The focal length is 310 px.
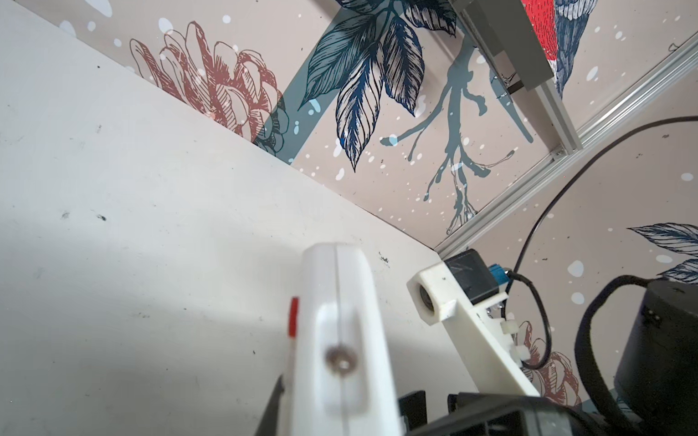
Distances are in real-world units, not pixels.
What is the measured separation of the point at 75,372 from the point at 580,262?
0.876 m

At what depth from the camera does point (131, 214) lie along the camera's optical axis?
25.5cm

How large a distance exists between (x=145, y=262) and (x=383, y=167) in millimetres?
547

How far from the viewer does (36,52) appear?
0.288m

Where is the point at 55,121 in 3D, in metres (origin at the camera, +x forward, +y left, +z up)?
(0.255, 0.268, 0.082)

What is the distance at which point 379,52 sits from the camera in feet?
1.769

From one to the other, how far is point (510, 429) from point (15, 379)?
23.7 centimetres

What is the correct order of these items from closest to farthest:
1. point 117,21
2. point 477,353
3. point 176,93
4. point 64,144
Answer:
point 477,353 → point 64,144 → point 117,21 → point 176,93

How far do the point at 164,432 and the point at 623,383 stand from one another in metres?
0.264

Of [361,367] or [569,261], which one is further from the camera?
[569,261]

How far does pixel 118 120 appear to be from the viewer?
0.313 m

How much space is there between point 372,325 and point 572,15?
775mm

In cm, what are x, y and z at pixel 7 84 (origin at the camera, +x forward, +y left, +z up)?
(24.2, 29.9, 11.0)

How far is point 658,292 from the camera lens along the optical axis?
0.570ft

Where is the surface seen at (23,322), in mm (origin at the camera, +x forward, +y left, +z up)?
(161, 187, -56)

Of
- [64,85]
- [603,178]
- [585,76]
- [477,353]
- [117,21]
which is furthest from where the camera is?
[603,178]

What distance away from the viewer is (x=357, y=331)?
0.229ft

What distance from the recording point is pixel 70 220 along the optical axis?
0.214 m

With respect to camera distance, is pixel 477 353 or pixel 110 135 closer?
pixel 477 353

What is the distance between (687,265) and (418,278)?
2.315 ft

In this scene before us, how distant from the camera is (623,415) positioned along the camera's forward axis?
18.1 cm

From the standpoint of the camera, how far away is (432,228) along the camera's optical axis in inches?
35.48

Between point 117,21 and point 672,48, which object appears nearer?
point 117,21
